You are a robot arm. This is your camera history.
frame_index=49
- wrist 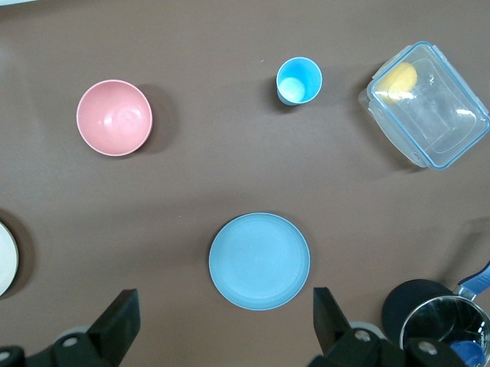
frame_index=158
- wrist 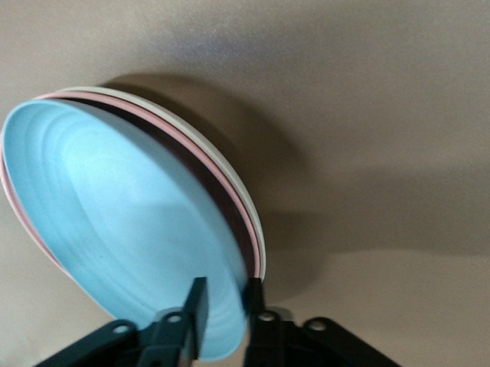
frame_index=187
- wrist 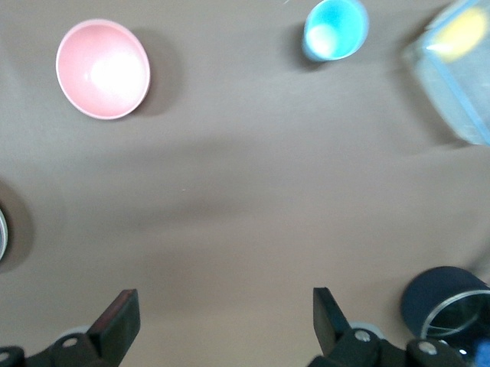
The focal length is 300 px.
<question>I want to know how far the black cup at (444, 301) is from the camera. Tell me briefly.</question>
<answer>18.8 inches.</answer>
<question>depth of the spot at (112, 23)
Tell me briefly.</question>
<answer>Depth: 16.9 inches.</answer>
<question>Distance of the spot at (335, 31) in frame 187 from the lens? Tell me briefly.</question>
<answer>It's about 17.4 inches away.</answer>
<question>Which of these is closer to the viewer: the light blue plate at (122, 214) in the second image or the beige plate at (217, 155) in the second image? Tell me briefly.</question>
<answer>I'd say the beige plate.</answer>
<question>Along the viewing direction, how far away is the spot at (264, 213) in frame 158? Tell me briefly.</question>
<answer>7.5 inches.</answer>
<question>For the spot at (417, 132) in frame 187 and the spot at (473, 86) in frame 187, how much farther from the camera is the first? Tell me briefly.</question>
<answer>My estimate is 2.8 inches.</answer>
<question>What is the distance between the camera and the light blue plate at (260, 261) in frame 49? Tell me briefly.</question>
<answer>Maybe 23.7 inches.</answer>
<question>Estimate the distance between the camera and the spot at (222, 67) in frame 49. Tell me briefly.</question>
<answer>It's roughly 22.4 inches from the lens.</answer>
